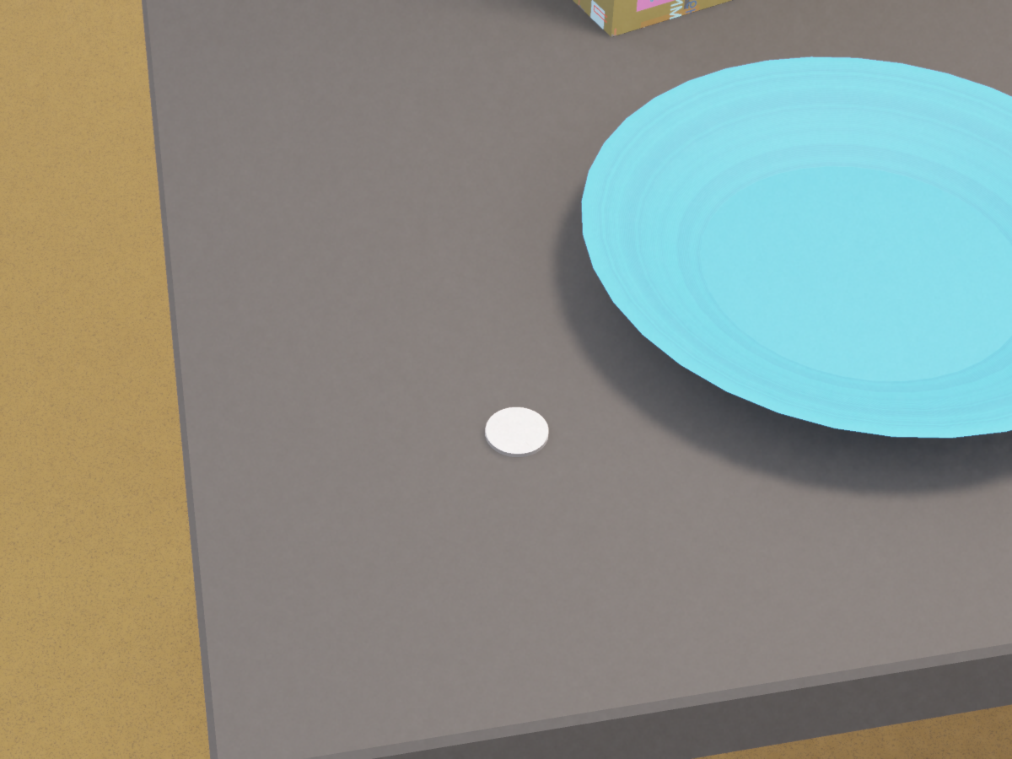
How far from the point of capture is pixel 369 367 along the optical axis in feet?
1.679

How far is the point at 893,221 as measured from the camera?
56.1cm

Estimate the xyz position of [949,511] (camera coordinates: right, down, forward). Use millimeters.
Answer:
(127, 38, 476)

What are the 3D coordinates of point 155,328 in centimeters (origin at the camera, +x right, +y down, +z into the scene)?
(-36.4, -5.3, 172.0)

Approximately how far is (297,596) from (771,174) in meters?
0.236

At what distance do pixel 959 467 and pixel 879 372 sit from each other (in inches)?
1.58

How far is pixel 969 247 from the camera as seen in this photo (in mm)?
552

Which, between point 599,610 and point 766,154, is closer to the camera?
point 599,610

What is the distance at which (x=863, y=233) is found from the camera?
556mm

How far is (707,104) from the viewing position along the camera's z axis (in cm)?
58.1

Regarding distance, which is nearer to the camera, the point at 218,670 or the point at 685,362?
the point at 218,670

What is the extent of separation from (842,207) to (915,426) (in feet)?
0.393

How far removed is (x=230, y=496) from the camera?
1.554 ft

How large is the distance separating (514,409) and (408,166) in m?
0.125

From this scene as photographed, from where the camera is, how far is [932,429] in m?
0.468

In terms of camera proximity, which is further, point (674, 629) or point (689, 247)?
point (689, 247)

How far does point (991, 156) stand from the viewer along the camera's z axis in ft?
1.883

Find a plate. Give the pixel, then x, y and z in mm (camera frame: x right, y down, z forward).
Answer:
(820, 240), at (105, -46, 553)
